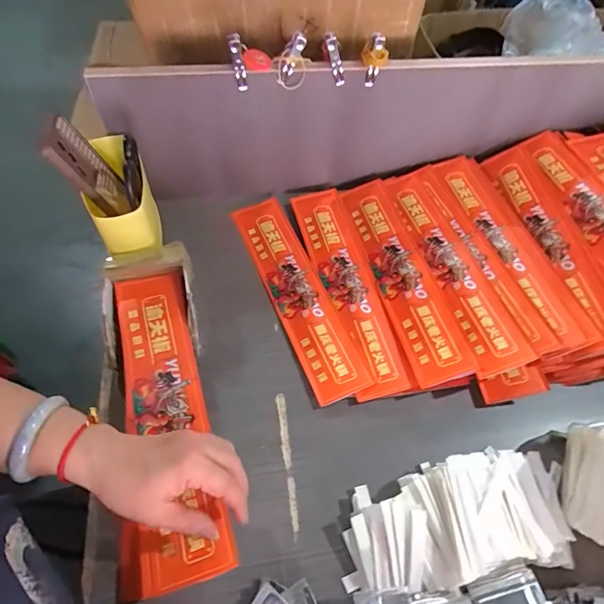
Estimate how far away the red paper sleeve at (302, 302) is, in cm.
58.0
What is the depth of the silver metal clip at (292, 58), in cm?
51.5
